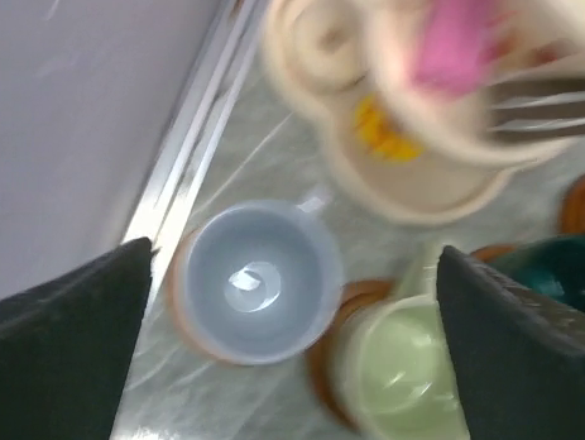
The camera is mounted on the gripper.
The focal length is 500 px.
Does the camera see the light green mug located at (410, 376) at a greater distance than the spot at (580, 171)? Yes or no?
no

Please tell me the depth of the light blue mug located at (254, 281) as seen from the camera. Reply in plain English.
Its depth is about 32.6 cm.

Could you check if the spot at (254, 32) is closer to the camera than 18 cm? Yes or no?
no

